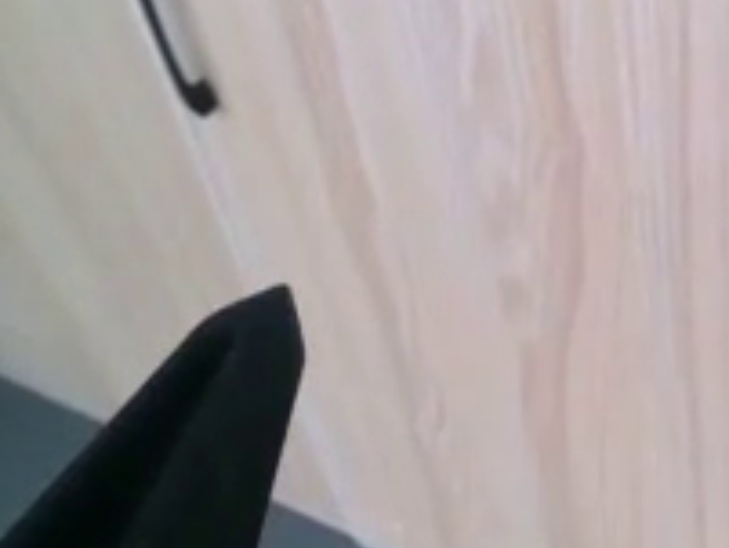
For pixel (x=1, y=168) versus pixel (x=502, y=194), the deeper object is pixel (x=1, y=168).
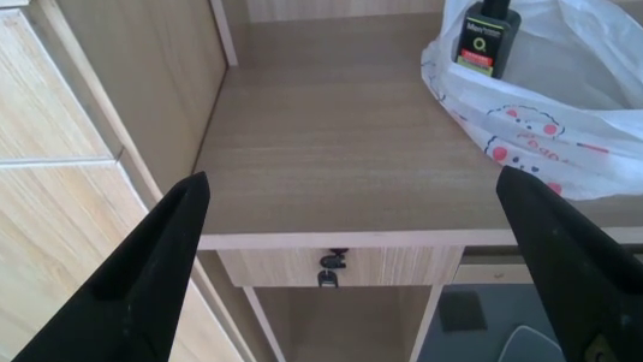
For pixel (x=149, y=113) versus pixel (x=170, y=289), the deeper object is pixel (x=149, y=113).
